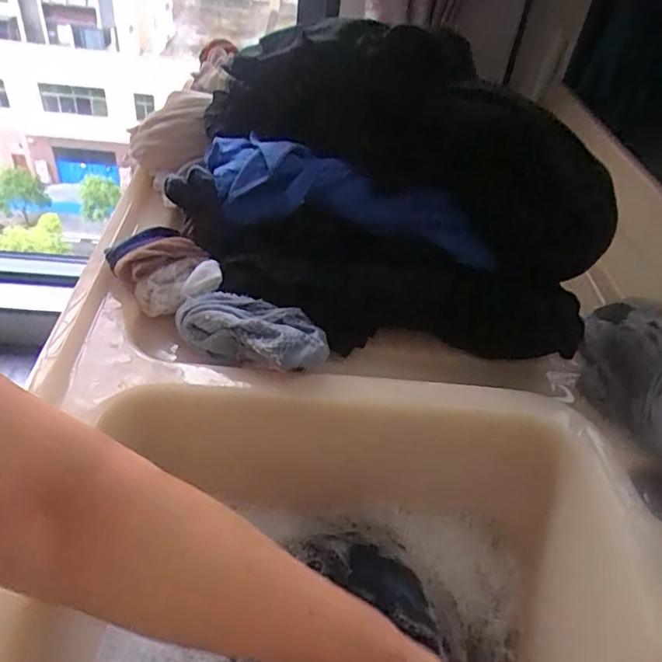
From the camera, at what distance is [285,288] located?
494 mm

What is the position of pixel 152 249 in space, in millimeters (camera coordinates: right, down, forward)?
(-146, -66, 459)

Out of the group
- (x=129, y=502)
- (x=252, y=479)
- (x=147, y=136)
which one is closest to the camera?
(x=129, y=502)

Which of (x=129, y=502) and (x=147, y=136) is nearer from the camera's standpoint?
(x=129, y=502)

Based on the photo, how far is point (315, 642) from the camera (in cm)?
30.2

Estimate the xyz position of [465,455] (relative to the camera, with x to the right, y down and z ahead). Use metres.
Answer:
(0.111, 0.103, 0.463)

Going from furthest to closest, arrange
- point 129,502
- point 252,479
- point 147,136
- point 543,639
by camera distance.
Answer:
point 147,136 > point 252,479 > point 543,639 > point 129,502

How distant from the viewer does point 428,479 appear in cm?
47.6

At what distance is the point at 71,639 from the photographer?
0.313m

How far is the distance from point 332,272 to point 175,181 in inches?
6.28

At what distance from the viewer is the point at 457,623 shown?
0.439 meters

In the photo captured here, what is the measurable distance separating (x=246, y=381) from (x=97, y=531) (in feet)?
0.650

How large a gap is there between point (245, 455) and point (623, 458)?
297 millimetres

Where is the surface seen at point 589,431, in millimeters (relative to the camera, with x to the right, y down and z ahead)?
(197, 77, 427)

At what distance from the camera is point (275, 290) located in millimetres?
498

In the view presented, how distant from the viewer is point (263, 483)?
46.4 centimetres

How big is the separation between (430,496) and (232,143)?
35.3 cm

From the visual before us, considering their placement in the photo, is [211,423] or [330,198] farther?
[330,198]

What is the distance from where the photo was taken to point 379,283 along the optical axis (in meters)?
0.490

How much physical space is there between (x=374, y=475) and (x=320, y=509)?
0.180ft

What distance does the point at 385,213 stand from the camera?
0.506 m

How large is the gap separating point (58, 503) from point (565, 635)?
34.6 cm
